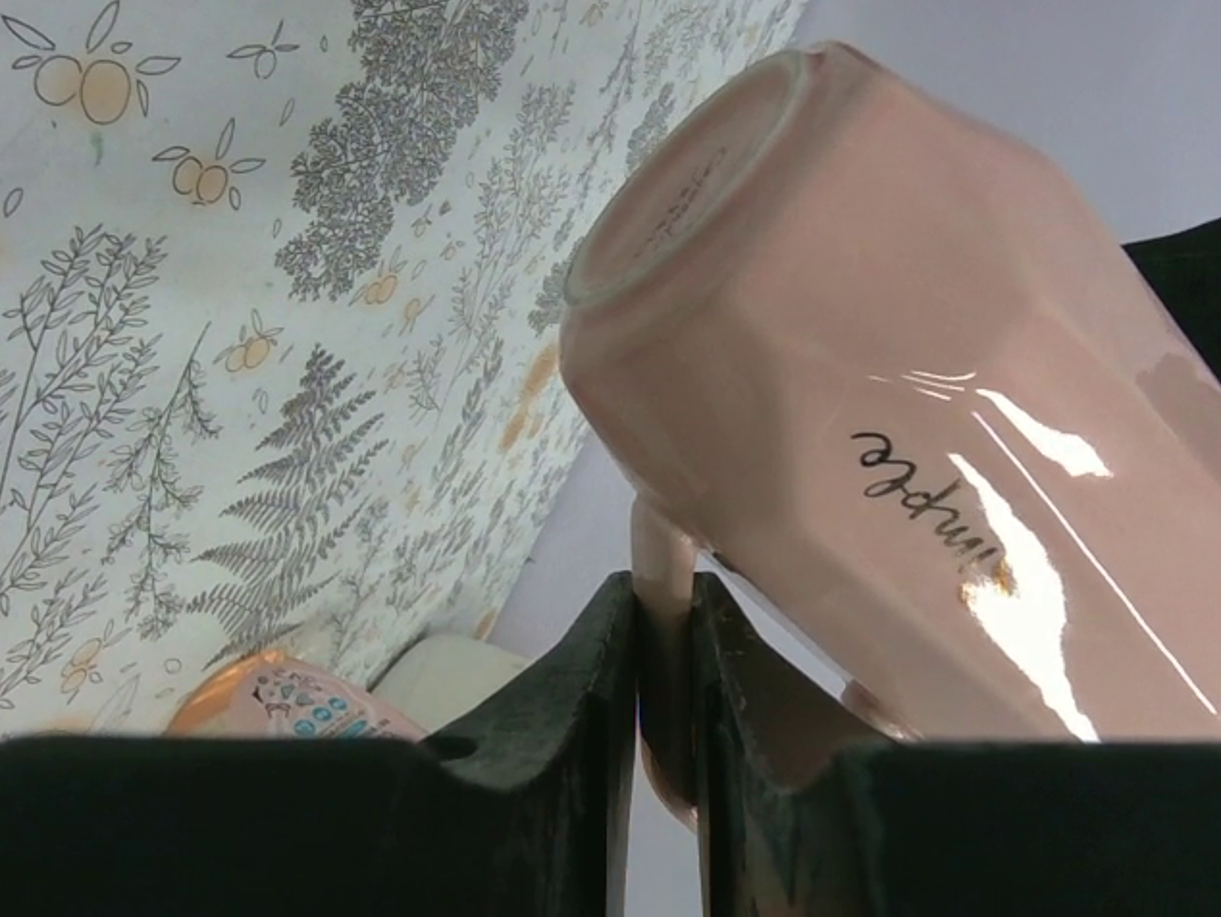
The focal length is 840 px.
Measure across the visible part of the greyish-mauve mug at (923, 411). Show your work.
True size ≈ 8.4 cm
Edge pixels: (631, 478), (1193, 351)
Apparent size = √((1193 - 631)² + (478 - 351)²) = 576 px
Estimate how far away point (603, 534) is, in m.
0.708
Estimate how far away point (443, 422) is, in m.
0.407
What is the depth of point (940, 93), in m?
0.601
